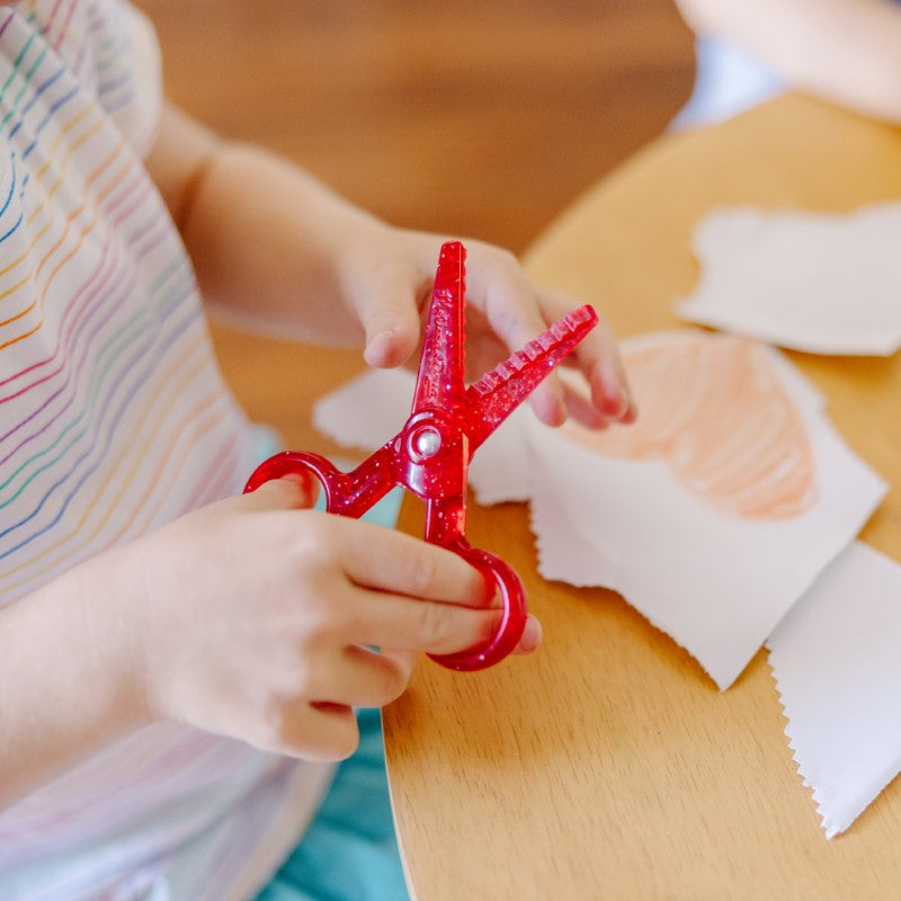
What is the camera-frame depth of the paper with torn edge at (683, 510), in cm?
47.7
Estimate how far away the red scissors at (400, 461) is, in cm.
36.7
